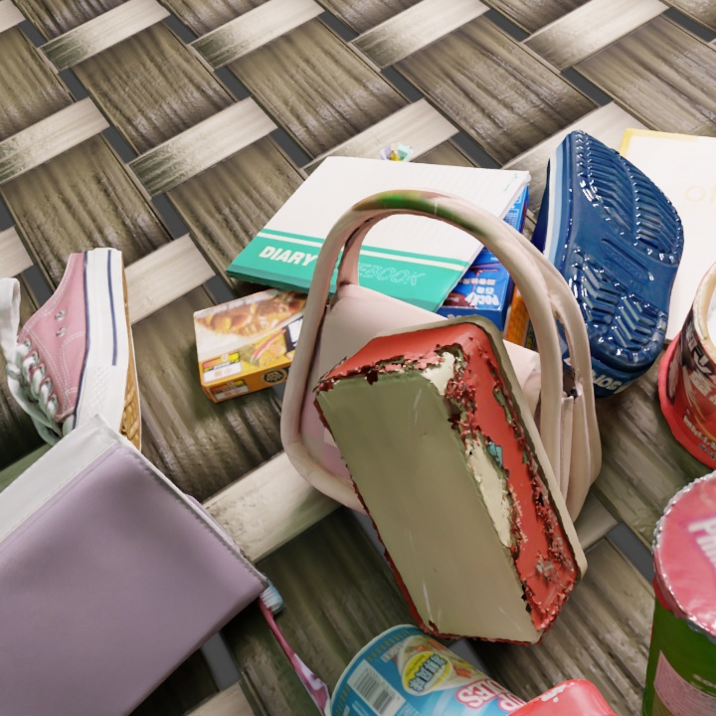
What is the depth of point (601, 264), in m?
0.59
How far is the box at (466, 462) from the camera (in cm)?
47.6
